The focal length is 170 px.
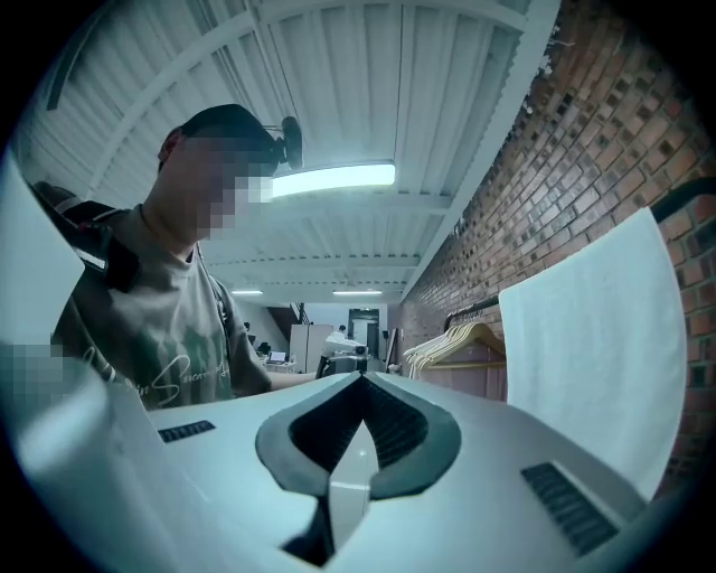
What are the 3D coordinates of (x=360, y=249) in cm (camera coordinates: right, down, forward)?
(1.6, -66.8, 291.5)

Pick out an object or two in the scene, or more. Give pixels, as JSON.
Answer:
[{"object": "cloth", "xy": [593, 348]}]

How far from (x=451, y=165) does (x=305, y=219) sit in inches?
72.22

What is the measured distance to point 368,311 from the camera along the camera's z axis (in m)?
5.00

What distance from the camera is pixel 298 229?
2362 mm

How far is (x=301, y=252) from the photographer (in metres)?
3.03

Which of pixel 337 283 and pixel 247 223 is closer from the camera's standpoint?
pixel 247 223

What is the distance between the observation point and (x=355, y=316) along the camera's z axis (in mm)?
5006

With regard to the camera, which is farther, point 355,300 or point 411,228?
point 355,300

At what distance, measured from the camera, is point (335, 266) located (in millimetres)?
3294

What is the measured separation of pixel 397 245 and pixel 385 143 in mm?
1729

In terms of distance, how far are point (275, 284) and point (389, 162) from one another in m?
4.48

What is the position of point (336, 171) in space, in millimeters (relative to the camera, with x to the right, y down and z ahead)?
(-163, -793, 1024)

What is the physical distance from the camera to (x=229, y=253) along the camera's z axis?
2.97 metres

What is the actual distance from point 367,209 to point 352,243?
1.04 metres

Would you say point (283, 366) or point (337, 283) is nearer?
point (283, 366)

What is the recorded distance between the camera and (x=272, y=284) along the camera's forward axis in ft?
14.89

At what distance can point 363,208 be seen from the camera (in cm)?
169.2
